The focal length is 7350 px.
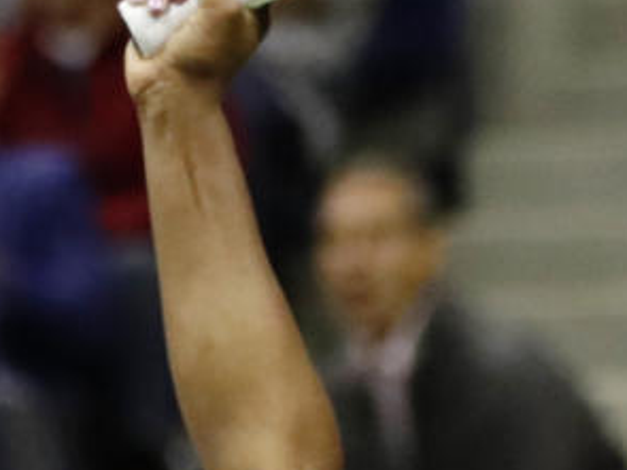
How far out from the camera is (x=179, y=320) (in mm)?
6187

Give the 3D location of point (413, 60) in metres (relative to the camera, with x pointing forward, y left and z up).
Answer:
(16.71, -0.23, 0.40)

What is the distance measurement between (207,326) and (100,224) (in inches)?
347

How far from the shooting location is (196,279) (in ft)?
20.3

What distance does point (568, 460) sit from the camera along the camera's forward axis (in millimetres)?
11796

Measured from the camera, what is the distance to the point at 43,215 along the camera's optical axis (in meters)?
14.3

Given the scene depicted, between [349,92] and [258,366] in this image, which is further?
[349,92]

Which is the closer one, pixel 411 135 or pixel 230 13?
pixel 230 13

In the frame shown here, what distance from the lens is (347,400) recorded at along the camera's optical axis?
1245 cm

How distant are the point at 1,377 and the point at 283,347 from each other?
7.65 meters

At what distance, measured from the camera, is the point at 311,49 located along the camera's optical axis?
15795 mm

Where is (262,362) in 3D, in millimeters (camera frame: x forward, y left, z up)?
(6155, 43, -107)

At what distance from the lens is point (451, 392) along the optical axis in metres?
12.2

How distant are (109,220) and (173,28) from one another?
8767 millimetres

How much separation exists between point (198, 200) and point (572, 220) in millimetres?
10772

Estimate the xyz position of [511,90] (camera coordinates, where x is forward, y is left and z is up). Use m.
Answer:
(17.71, -0.48, 0.35)

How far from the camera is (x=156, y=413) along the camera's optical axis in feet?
47.6

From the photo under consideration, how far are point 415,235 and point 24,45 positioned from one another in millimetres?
2906

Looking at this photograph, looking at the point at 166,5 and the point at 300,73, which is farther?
the point at 300,73

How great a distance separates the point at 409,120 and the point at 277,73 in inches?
46.1

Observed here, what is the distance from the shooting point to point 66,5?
15247 mm
